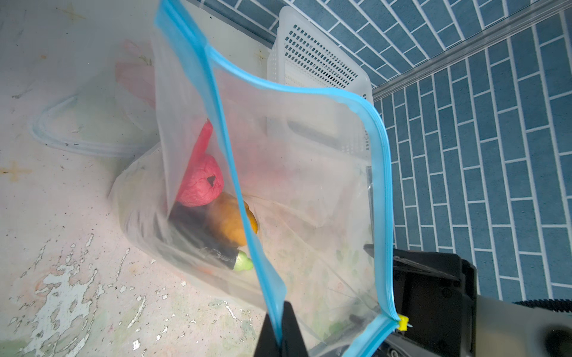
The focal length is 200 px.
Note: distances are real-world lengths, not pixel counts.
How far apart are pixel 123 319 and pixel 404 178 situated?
2.719ft

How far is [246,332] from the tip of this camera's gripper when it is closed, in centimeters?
36.9

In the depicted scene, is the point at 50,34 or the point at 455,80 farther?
the point at 455,80

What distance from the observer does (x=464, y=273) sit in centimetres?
16.5

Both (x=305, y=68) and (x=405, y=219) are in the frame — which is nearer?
(x=305, y=68)

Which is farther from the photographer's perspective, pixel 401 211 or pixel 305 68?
pixel 401 211

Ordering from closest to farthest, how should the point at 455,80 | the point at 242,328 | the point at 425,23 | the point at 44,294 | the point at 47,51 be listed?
the point at 44,294
the point at 47,51
the point at 242,328
the point at 425,23
the point at 455,80

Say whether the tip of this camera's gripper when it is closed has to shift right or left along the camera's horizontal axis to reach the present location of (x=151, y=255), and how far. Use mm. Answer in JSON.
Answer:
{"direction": "left", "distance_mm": 197}

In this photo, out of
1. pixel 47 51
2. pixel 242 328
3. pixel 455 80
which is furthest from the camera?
pixel 455 80

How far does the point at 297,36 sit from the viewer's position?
0.459m

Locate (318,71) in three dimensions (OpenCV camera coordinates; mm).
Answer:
(112, -319, 555)

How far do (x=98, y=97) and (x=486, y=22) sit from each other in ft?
2.871

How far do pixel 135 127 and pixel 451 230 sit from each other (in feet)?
2.746

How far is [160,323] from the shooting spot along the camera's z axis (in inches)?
12.31

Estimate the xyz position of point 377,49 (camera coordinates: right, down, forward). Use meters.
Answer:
(0.285, -0.393, 0.577)

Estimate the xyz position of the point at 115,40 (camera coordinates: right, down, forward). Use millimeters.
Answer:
(-254, -228, 315)

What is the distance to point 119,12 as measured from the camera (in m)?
0.322

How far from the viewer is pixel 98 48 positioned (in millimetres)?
300

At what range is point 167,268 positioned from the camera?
32.5 centimetres

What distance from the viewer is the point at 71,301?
0.843 feet

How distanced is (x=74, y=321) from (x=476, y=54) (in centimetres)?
102.8

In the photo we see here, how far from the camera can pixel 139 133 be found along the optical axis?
320 millimetres

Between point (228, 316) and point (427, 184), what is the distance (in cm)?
69.8

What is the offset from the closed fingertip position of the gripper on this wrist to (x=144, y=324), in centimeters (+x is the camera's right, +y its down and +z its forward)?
(-20.0, 13.0, 20.6)

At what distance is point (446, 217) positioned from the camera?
2.041ft

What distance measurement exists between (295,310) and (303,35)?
22.98 inches

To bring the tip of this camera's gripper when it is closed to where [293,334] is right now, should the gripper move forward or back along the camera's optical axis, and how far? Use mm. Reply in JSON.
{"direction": "back", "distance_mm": 22}
